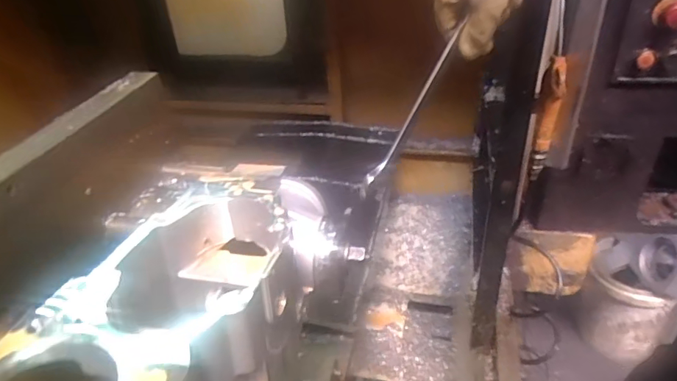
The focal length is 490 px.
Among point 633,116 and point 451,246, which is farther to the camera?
point 451,246

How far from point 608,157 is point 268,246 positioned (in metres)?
0.742

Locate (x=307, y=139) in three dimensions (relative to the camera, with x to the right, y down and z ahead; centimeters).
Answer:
(-10.3, -17.2, 163.5)

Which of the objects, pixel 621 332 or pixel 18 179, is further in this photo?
pixel 621 332

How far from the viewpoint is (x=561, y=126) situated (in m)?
0.692

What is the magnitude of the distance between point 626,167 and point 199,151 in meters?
1.405

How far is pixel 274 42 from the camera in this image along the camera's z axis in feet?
7.188

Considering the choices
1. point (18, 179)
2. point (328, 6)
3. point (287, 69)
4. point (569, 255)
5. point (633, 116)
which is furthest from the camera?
point (287, 69)

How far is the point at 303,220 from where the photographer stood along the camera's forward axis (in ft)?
1.744

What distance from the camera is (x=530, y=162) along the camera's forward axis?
727 millimetres

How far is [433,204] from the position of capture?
1.912m

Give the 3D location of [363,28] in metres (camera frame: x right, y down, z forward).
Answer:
(0.087, -0.573, 1.721)

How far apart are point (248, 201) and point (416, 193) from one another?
4.861ft

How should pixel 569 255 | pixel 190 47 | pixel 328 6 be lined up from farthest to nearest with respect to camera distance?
pixel 190 47, pixel 328 6, pixel 569 255

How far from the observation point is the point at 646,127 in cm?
87.9

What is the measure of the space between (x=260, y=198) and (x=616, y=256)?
5.506 feet

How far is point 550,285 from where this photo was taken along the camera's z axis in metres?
1.100

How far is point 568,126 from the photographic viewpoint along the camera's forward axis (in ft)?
2.266

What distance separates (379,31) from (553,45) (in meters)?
1.162

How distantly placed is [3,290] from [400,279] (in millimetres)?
1431

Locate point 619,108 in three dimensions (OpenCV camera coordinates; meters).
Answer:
(0.503, -0.147, 0.874)

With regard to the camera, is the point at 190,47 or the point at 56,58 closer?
the point at 56,58

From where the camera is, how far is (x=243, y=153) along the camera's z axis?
1.634m
